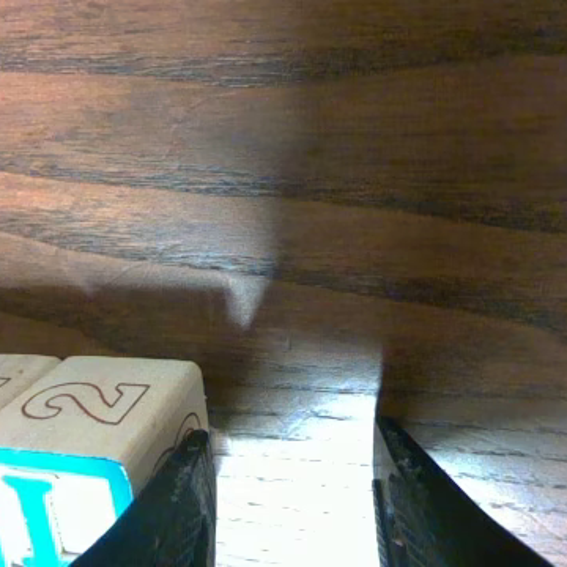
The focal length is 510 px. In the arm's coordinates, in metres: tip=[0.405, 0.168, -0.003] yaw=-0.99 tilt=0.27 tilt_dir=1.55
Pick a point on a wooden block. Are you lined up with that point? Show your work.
Wooden block: pixel (59, 459)
Spot straight below the gripper: (284, 446)
Offset right in the picture ≈ -0.027 m
Offset up in the picture ≈ 0.014 m (measured parallel to the ground, though from here the point appears below the landing spot)
Picture right, in the arm's axes = (cos(yaw), sin(yaw)) = (cos(-0.99), sin(-0.99)) = (0.549, -0.836)
Picture up, in the arm's axes = (-sin(yaw), cos(yaw)) = (0.836, 0.549)
Move = offset right × picture right + offset up × picture up = -0.027 × (0.549, -0.836) + 0.014 × (0.836, 0.549) = (-0.003, 0.030) m
Goal = tip + move = (0.405, 0.168) + (-0.003, 0.030) = (0.402, 0.198) m
Length of the move = √((-0.003)² + 0.030²) = 0.030 m
Lined up (within 0.02 m)? 0.030 ≥ 0.02, so no
